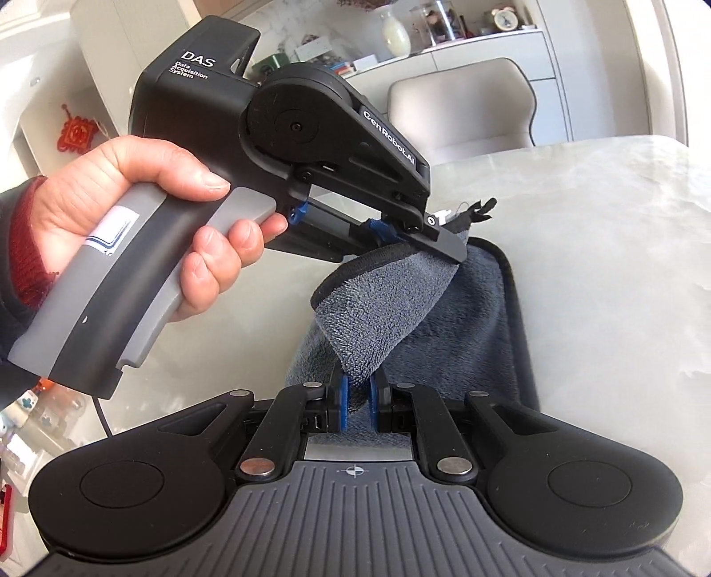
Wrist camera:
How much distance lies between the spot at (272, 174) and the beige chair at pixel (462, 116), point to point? About 968 mm apart.
